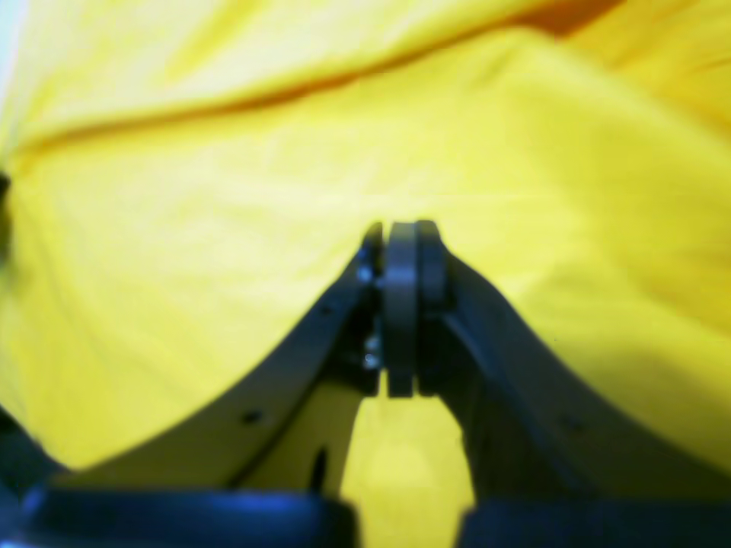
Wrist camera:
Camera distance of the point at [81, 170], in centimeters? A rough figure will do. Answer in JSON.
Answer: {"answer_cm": 31}
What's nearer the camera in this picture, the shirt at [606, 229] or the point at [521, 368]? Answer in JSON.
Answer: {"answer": "point at [521, 368]"}
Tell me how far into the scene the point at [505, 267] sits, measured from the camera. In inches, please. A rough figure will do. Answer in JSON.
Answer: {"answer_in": 6}
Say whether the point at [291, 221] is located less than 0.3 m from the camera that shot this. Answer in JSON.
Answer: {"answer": true}
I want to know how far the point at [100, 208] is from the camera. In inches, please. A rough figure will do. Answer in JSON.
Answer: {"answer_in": 12}
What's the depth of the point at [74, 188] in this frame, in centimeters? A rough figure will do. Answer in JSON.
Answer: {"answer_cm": 31}
